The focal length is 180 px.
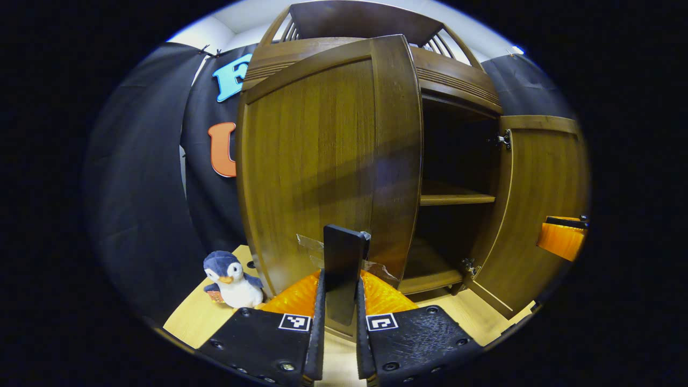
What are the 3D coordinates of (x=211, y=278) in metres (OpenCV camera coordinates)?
(-0.299, 0.212, 0.262)

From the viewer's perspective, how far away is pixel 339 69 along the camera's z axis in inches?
4.24

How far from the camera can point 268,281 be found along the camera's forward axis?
298 millimetres

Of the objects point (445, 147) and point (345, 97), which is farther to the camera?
point (445, 147)

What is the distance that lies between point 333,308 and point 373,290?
5.5 cm

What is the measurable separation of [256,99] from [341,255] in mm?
240

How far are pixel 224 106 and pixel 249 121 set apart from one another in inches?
24.88

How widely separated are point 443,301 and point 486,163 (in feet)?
1.456

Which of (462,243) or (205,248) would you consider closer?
(462,243)

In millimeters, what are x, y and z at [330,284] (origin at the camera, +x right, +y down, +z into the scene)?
(-9, 76, 115)

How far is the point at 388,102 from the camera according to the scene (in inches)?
4.33

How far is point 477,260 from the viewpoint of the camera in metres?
0.305

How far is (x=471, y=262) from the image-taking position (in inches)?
12.77

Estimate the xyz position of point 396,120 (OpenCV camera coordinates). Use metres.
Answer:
(0.040, -0.065, 0.113)

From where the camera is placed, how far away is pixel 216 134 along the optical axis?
1.840ft

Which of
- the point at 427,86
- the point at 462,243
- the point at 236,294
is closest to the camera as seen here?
the point at 427,86

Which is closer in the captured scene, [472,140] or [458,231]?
[472,140]

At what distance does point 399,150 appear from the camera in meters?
0.120

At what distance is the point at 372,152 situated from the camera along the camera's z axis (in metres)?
0.129

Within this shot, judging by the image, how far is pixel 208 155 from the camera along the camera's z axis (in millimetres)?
575

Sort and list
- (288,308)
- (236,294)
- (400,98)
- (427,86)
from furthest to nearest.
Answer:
1. (236,294)
2. (427,86)
3. (400,98)
4. (288,308)

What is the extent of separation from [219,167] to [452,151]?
88.7 centimetres

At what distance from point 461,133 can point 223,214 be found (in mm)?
988
